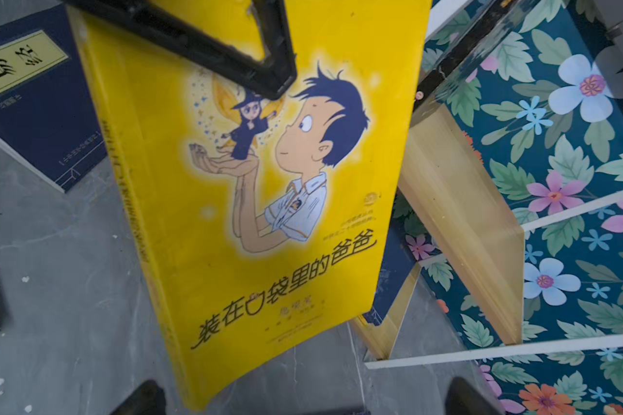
Prompt: If I widen the canvas only on the side where the navy book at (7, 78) lies relative to the gripper, do I extend the left or right edge?
Response: left

Prompt: Suppose the navy book stays put and the gripper edges right from the camera's view. Does the gap between them shrink?
Response: no

